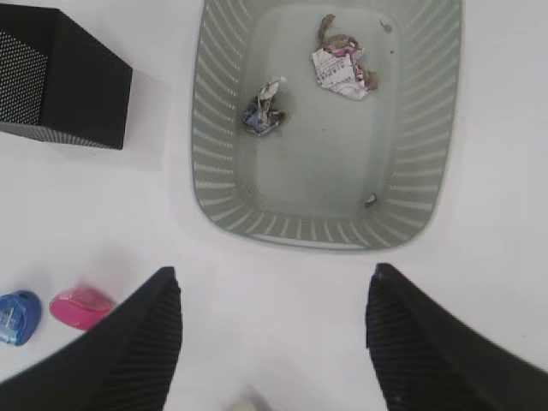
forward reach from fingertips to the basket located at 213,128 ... 7.5 inches
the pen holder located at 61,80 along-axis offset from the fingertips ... 6.4 inches
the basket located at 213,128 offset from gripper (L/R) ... Left: 1.5 inches
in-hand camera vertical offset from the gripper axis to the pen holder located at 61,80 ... Up: 1.1 inches
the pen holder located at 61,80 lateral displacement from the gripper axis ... Left: 4.9 inches
